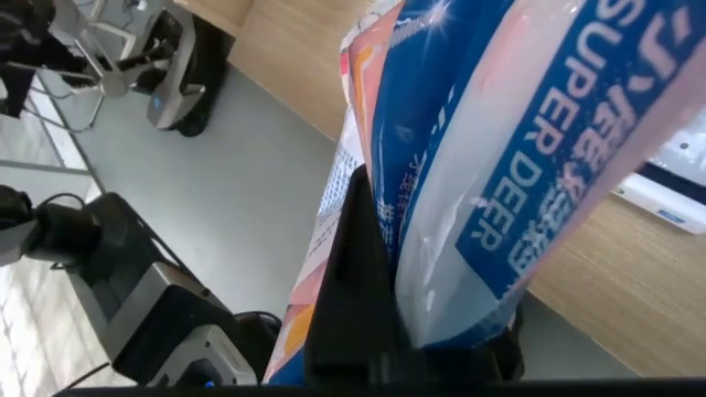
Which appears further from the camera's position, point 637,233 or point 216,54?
point 216,54

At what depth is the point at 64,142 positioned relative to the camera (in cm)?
265.6

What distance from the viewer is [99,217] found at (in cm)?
53.7

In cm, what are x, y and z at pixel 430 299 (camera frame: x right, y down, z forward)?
(1.4, 1.8, 6.5)

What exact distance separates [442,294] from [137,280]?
0.520 meters

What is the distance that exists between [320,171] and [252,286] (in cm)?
60.8

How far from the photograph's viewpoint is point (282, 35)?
23.20 inches

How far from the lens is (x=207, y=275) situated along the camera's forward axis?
5.725ft

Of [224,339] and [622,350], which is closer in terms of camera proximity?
[622,350]

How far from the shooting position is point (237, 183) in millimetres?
1684

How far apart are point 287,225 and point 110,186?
149.3 centimetres

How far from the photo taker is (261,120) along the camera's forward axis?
1639mm

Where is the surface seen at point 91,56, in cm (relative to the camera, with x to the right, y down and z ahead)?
(-106.6, -57.5, 145.7)

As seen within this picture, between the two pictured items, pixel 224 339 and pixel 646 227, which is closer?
pixel 646 227

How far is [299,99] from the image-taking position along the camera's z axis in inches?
21.91

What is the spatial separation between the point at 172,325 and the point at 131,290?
0.077 metres

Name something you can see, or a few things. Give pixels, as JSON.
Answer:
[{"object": "packet", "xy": [519, 165]}]

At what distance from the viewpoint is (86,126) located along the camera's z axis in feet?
8.383
